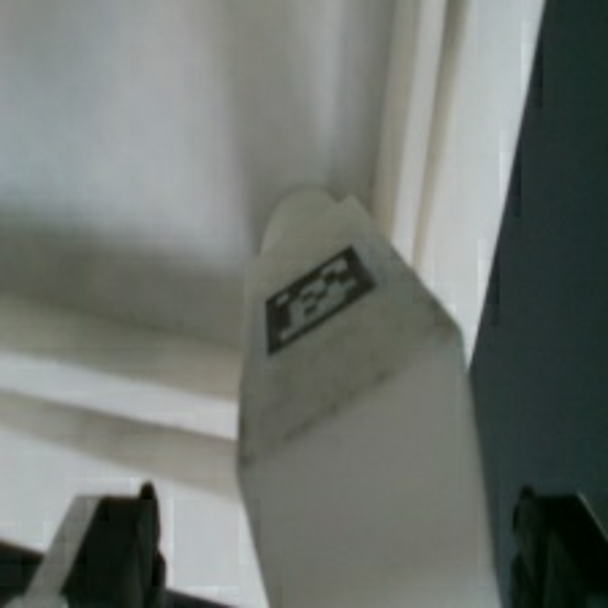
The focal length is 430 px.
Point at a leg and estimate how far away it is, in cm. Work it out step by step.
Position in the image: (348, 408)
Edges: (239, 421), (467, 389)
Size in the image = sqrt((467 - 239)^2 + (421 - 389)^2) = 230 px
Physical size ≈ 3.1 cm
Distance from the camera = focal length * physical size / size in the image = 430 * 3.1 / 230 = 5.8 cm
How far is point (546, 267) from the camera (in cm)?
15.7
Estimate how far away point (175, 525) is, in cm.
12.3
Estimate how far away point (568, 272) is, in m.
0.159
